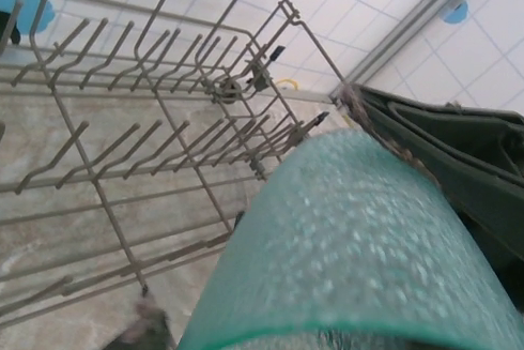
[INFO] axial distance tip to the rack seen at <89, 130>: 32.8 centimetres.
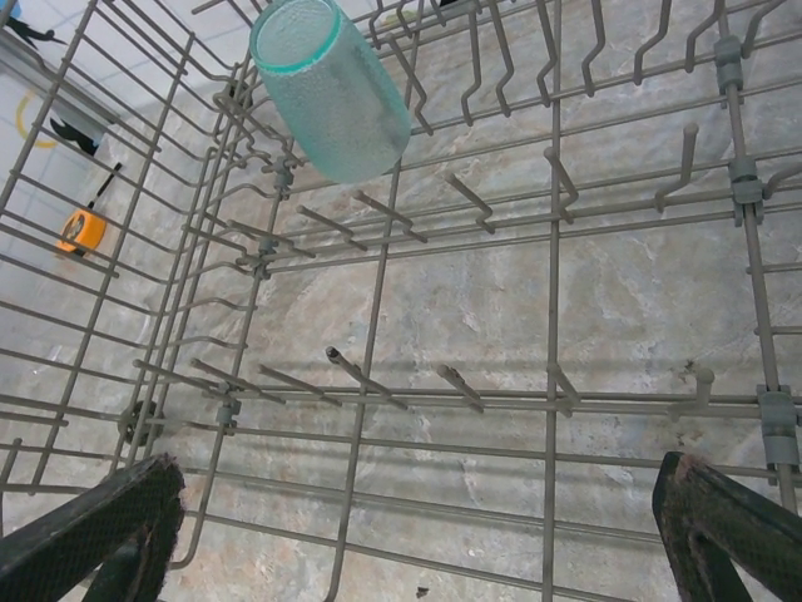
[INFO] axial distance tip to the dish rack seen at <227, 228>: 34.4 centimetres.
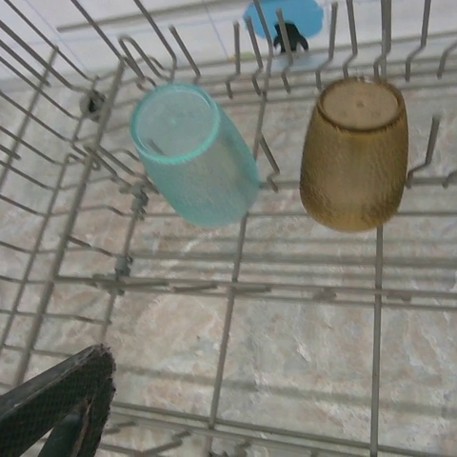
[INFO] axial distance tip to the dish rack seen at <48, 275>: 25.1 centimetres.
